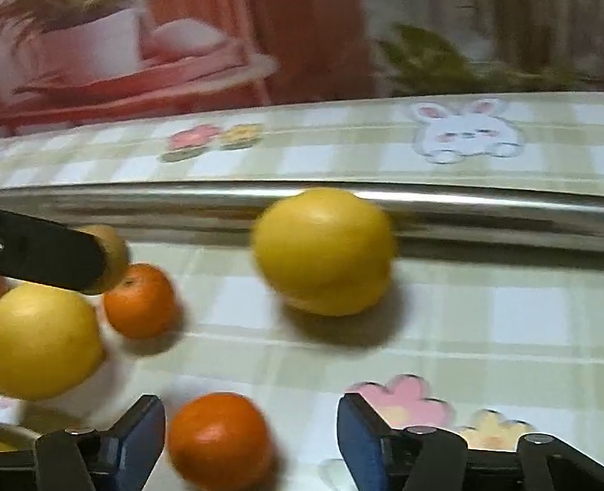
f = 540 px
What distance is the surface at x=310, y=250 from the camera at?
I'd say 21.3 cm.
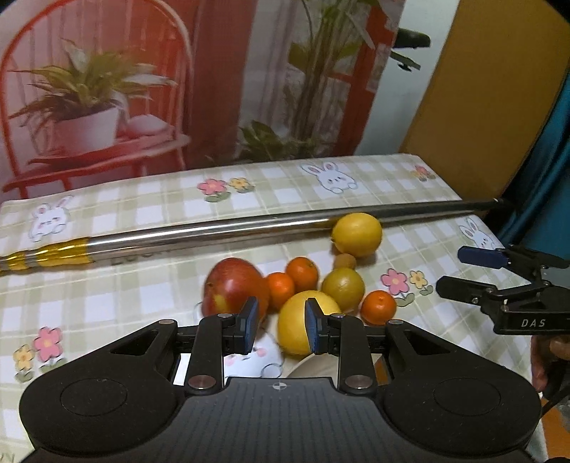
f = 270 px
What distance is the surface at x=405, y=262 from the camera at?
I'd say 33.7 cm.
